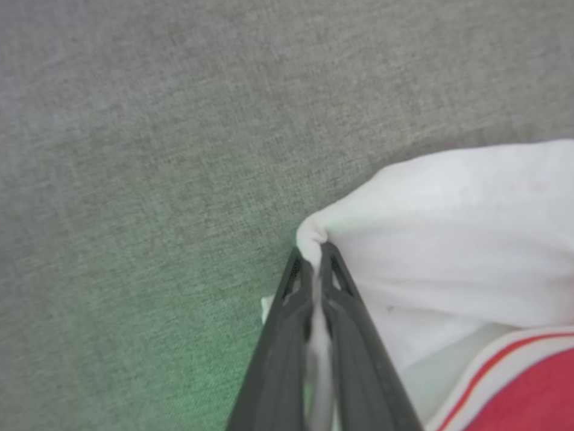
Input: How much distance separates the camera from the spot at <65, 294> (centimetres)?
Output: 12.0
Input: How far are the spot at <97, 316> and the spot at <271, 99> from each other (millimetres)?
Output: 107
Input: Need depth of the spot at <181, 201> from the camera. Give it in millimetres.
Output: 116
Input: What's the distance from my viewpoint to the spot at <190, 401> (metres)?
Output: 0.123
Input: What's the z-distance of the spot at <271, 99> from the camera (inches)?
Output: 4.4
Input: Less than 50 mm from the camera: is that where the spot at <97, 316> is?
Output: No.
